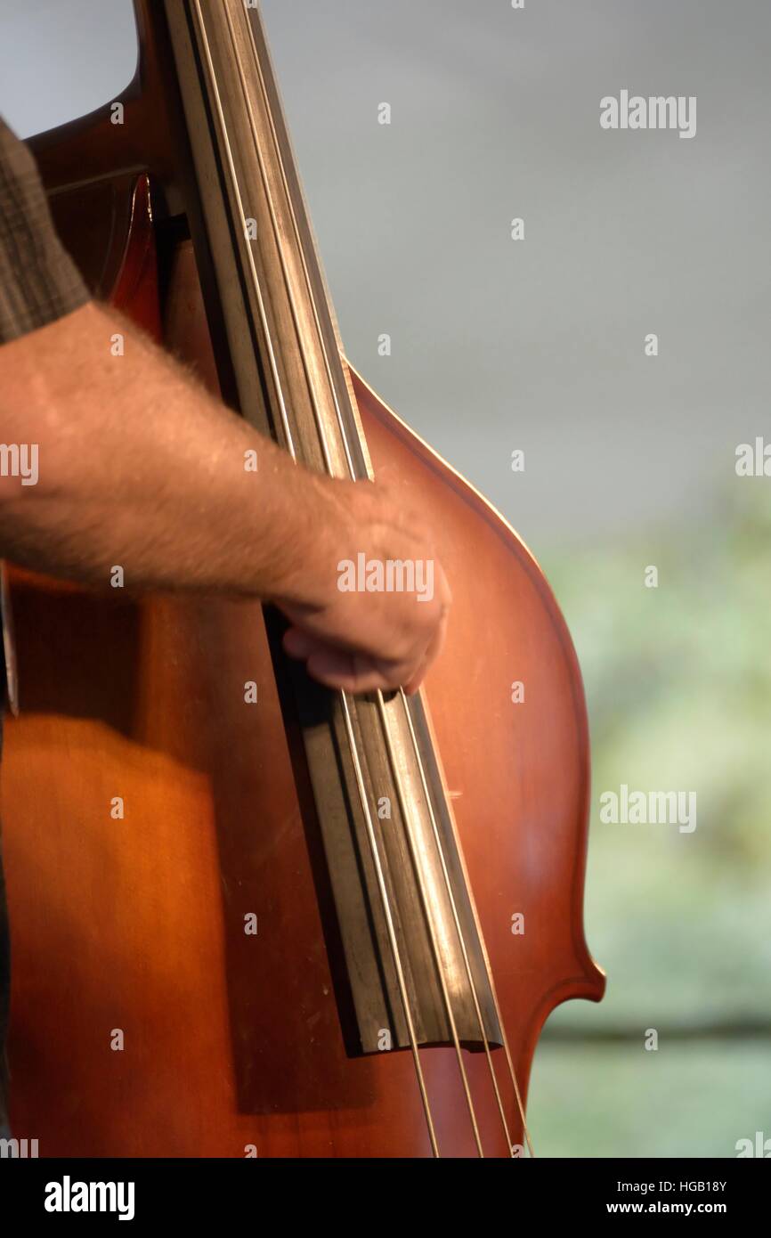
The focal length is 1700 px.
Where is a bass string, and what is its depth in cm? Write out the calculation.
Pixel: (402, 696)
Edge pixels: (229, 20), (532, 1155)
Apparent size = sqrt((532 - 229)^2 + (1155 - 20)^2) = 1175 px
Real size ≈ 66.0 cm
Distance from the camera = focal length * real size / apparent size = 1700 * 66.0 / 1175 = 95.5 cm
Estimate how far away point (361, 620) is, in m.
0.847
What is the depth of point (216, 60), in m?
0.952
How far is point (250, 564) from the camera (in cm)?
80.5
